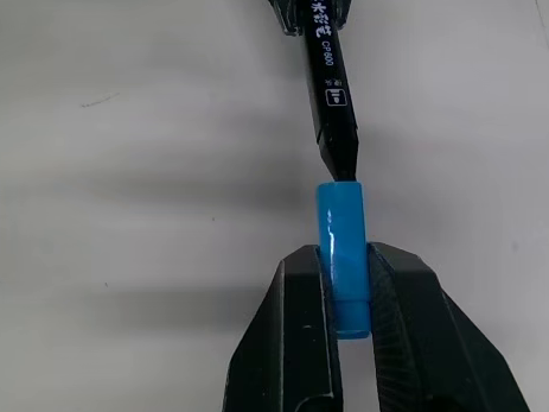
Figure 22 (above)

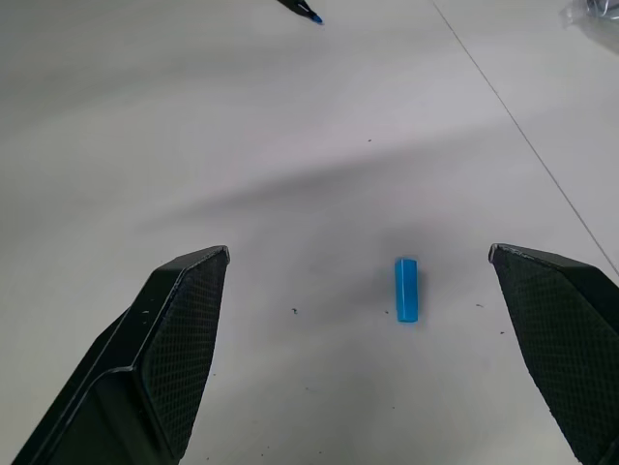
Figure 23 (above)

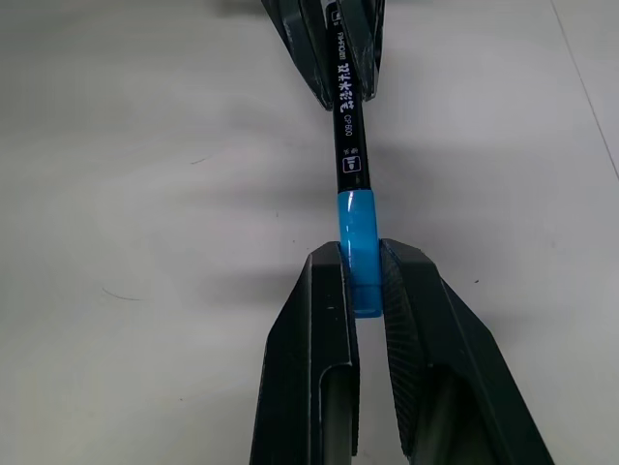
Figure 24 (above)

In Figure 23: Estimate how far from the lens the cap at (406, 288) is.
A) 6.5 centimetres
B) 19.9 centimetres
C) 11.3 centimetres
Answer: B) 19.9 centimetres
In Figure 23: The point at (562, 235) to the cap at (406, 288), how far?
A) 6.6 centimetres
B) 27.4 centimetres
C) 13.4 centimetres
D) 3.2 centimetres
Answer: C) 13.4 centimetres
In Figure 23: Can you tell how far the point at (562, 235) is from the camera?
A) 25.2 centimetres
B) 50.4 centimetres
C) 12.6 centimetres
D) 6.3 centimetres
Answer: A) 25.2 centimetres
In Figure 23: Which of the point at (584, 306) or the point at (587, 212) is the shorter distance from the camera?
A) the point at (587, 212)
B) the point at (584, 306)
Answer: B) the point at (584, 306)
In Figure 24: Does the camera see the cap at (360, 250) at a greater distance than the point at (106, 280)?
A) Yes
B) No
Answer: B) No
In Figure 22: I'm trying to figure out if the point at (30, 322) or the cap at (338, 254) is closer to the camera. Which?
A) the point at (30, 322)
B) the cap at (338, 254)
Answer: B) the cap at (338, 254)
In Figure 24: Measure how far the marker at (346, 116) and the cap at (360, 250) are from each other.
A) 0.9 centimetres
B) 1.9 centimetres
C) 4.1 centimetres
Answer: C) 4.1 centimetres
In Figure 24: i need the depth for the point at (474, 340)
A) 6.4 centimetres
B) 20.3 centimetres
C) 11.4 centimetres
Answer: A) 6.4 centimetres
